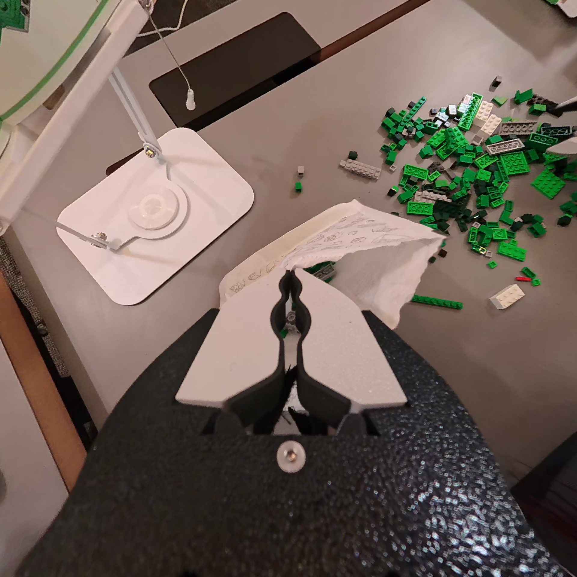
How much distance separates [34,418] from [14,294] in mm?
170

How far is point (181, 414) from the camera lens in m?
0.061

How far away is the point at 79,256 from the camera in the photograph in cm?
30.6

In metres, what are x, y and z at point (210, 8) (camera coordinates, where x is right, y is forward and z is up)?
(-0.426, 1.321, 1.526)

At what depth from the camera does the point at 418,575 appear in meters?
0.036

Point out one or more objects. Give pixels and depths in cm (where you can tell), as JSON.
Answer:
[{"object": "loose white brick", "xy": [507, 296], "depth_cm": 29.1}, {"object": "white paper bag", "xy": [368, 249]}, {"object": "grey table", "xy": [281, 131], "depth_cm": 34.7}, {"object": "black panel", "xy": [234, 84], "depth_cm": 36.2}]

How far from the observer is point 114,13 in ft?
0.542

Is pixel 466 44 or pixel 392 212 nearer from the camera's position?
pixel 392 212

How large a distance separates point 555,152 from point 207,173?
1.475 feet

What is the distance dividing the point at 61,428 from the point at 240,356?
295mm

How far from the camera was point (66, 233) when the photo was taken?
31.3cm

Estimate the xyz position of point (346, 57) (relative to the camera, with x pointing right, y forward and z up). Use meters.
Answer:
(0.090, 0.372, 0.355)

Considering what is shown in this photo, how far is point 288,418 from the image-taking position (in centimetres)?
27.5

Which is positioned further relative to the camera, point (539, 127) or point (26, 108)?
point (539, 127)

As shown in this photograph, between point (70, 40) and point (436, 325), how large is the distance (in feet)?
1.307

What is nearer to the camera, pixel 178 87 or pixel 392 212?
pixel 392 212

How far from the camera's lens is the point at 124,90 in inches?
9.31

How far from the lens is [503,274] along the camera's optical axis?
0.306 meters
